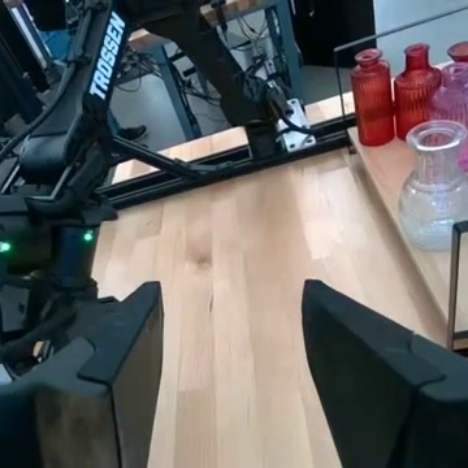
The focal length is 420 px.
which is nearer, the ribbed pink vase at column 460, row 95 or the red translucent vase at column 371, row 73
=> ribbed pink vase
